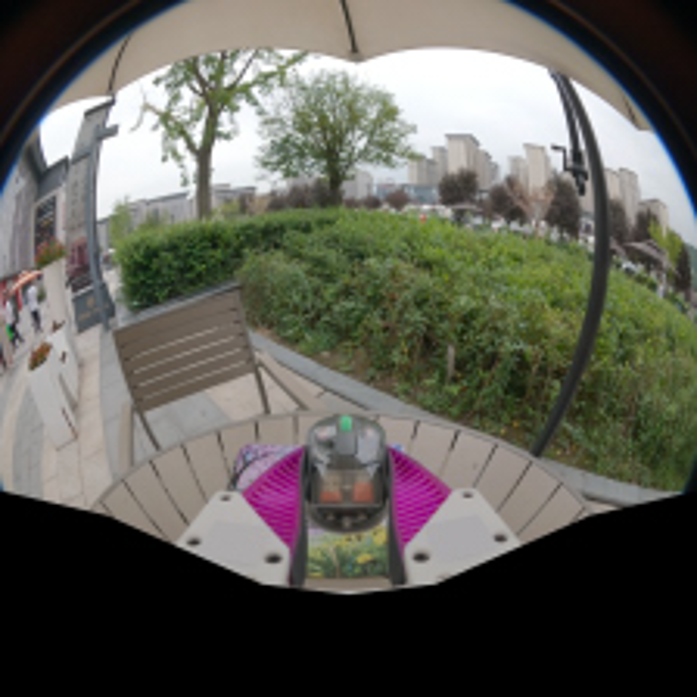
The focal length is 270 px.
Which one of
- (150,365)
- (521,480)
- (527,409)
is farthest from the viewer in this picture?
(527,409)

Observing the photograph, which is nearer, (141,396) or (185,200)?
(141,396)

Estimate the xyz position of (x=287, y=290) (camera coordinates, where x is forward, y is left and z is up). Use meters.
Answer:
(2.333, 0.538, 0.499)

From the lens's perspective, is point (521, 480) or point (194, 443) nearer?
point (521, 480)

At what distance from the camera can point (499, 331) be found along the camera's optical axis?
1.33 metres

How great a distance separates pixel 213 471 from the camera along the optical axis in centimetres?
36.3

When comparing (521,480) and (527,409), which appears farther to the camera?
(527,409)

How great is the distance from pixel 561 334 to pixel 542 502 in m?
1.21

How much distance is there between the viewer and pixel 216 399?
5.729 ft

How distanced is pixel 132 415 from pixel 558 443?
1956 mm

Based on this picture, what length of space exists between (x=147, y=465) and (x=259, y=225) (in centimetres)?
364.9

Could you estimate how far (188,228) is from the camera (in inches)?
103.60

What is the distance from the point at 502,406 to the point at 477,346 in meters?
0.40

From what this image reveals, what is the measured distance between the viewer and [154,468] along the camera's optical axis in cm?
34.3

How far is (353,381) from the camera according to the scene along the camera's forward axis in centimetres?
186.7

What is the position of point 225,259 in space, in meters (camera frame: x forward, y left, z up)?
(3.149, 1.597, 1.136)

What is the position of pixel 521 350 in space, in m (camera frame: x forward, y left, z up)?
(1.194, -0.882, -0.013)

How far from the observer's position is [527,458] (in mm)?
354

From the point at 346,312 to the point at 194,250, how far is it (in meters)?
2.17

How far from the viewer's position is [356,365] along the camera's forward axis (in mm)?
2046

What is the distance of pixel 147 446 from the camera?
1312mm

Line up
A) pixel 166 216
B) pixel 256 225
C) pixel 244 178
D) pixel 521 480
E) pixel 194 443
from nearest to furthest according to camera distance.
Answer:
pixel 521 480 < pixel 194 443 < pixel 256 225 < pixel 166 216 < pixel 244 178

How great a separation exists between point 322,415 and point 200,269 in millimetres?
3210
